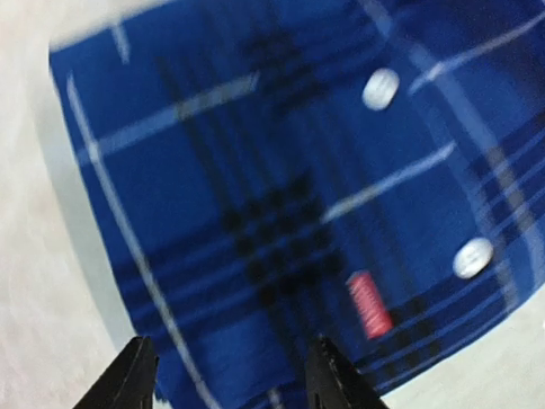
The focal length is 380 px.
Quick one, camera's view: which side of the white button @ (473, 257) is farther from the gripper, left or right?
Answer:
Right
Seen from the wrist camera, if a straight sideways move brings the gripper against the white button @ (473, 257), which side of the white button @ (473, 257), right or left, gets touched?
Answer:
Left
